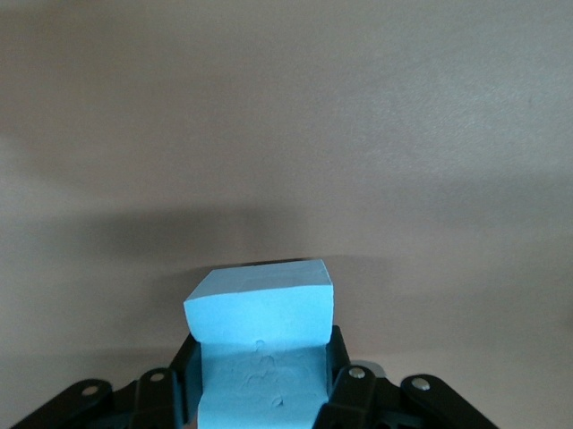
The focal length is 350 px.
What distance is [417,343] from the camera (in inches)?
8.49

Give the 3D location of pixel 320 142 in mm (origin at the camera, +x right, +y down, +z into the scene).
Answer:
(19, -43, 204)

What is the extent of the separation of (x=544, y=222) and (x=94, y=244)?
0.276 m

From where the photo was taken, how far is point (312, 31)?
0.197m

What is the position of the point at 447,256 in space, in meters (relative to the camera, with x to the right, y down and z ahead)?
(0.096, 0.024, 0.208)

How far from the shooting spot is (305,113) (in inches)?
7.98

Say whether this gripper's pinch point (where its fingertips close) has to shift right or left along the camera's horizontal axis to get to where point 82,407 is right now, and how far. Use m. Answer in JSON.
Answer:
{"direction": "left", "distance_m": 0.048}

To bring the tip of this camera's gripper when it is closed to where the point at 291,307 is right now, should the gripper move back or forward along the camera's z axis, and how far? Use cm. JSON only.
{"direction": "back", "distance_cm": 3.0}

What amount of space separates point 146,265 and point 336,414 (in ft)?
0.553

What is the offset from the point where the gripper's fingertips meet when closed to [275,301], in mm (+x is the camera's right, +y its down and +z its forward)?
(6, -27, -30)

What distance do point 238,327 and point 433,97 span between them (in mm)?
164

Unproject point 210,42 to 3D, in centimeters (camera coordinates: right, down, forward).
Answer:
(-4.5, -10.2, 20.1)

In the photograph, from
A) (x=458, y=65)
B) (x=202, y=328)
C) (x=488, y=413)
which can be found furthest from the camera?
(x=488, y=413)

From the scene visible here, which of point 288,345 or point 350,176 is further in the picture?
point 350,176

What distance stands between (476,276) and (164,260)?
0.633ft

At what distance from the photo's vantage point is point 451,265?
20.8 cm

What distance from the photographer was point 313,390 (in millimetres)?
136

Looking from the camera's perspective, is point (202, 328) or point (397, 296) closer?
point (202, 328)

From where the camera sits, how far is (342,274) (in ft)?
0.699

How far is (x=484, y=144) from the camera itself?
19.9 cm

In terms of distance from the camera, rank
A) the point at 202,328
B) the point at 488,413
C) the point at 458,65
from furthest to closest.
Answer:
the point at 488,413 → the point at 458,65 → the point at 202,328

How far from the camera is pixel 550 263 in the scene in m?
0.205

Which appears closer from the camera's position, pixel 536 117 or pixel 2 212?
pixel 536 117

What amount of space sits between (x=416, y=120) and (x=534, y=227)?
95 mm

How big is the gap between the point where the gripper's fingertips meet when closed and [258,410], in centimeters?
3.4

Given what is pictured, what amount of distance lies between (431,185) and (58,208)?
0.762ft

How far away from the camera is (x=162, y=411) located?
0.091 m
